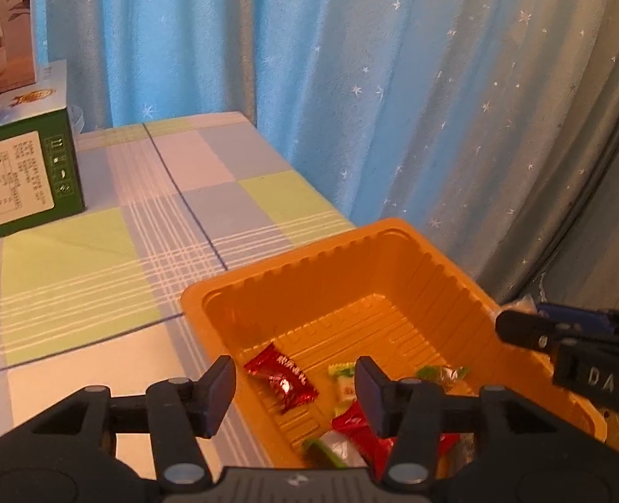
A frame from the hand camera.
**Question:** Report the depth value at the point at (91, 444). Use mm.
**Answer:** About 61 mm.

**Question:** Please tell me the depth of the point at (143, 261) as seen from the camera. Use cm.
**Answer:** About 34.5 cm.

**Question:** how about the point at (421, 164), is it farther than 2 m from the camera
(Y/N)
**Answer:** N.

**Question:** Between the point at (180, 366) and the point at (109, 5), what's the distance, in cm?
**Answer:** About 57.6 cm.

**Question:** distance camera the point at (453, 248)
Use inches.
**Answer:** About 43.1 in.

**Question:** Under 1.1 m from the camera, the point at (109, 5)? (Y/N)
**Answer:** Y.

